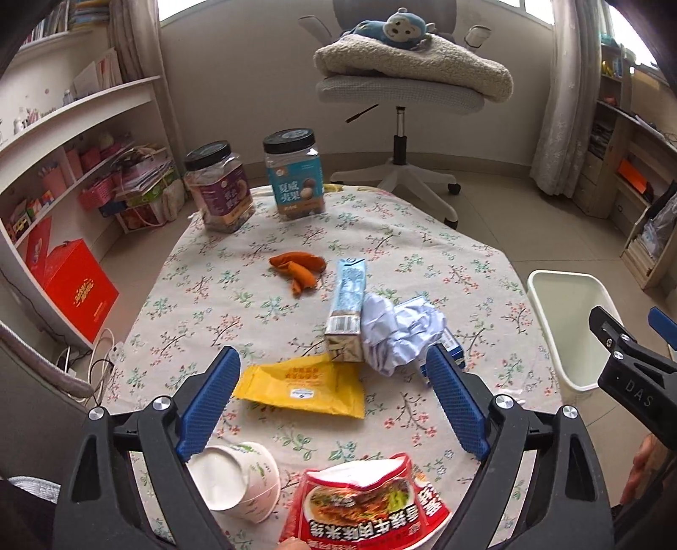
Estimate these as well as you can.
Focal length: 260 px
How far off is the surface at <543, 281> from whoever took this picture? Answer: It's 0.347 m away.
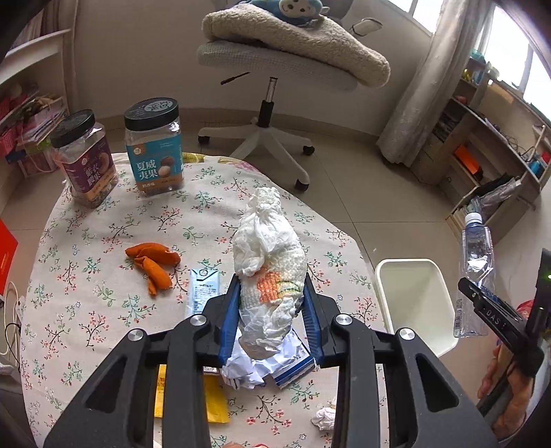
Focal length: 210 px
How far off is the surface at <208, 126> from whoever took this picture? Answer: It's 1.067 m away.
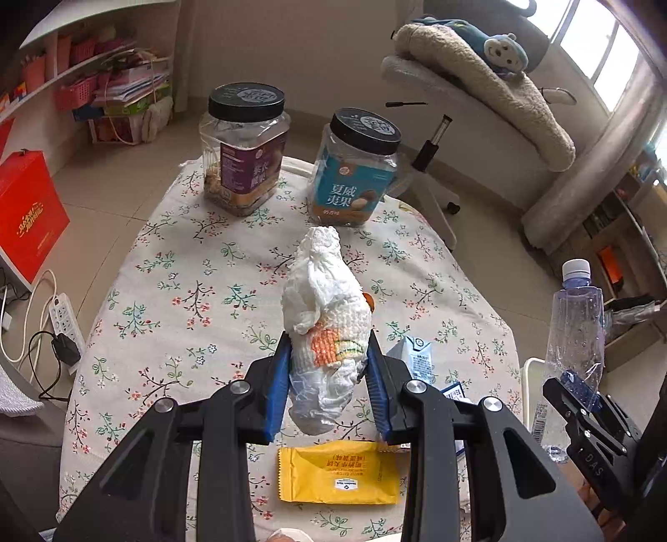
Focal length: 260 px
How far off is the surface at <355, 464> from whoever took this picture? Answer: It's 0.207 m away.
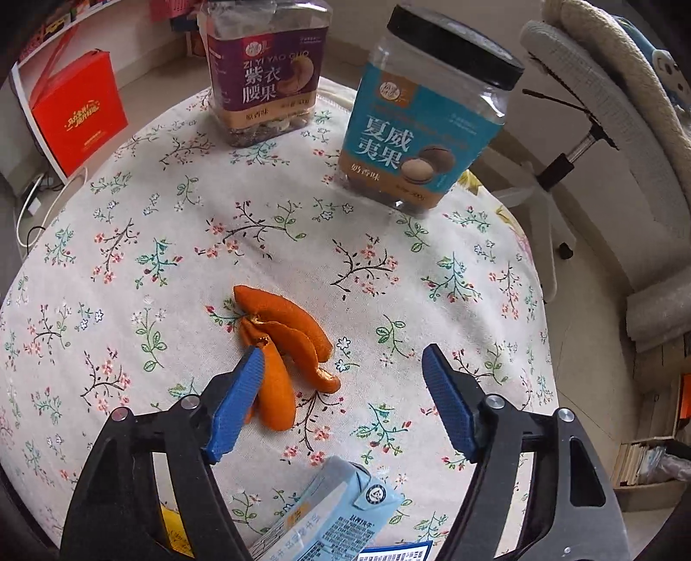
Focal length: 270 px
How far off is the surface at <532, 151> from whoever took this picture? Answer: It's 0.765 m away.
